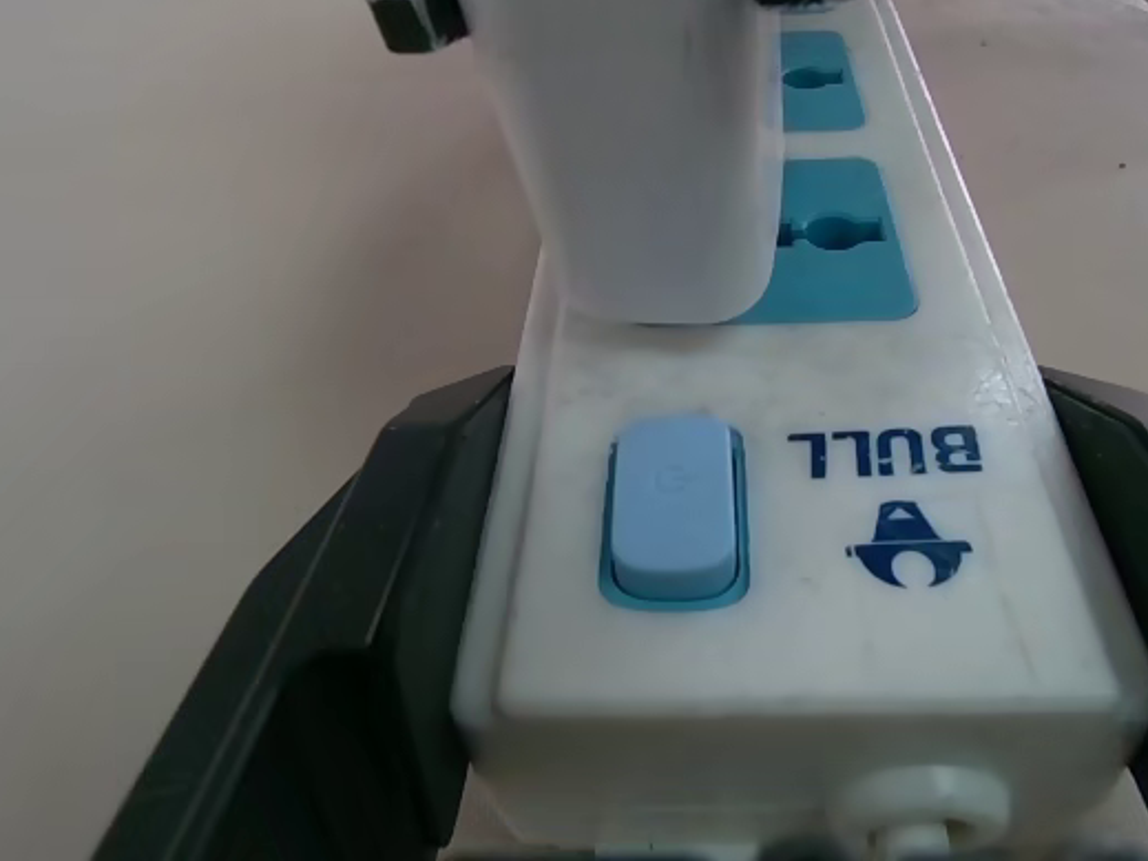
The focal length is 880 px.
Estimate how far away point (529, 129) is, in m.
0.068
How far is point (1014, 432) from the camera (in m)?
0.084
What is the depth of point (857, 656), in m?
0.069
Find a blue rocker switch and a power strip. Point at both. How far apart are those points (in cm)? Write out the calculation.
Blue rocker switch: pixel (673, 507), depth ~ 7.7 cm
Power strip: pixel (799, 530), depth ~ 7.8 cm
Offset in the image plane ~ 1.2 cm
Depth offset = 7.8 - 7.7 = 0.1 cm
Distance = sqrt(offset in the image plane**2 + depth offset**2) = sqrt(1.2**2 + 0.1**2) = 1.2 cm
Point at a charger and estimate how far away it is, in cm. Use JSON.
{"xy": [616, 67], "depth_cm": 6.3}
